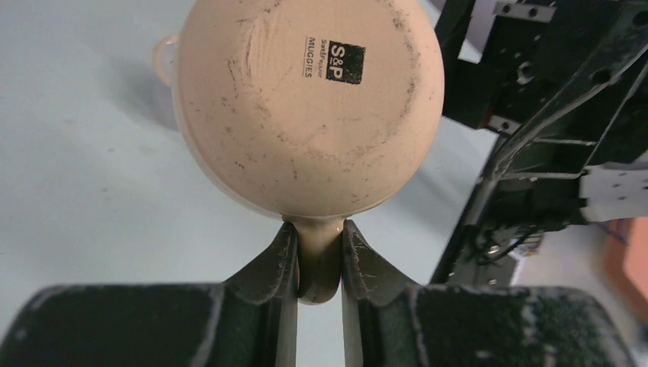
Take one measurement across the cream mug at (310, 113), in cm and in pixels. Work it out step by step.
True size ≈ 7.9 cm
Endpoints: (216, 185), (429, 23)
Size in pixels = √((429 - 216)² + (185 - 23)²) = 268 px
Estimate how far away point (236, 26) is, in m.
0.084
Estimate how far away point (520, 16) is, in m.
0.234
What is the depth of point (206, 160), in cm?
9.1
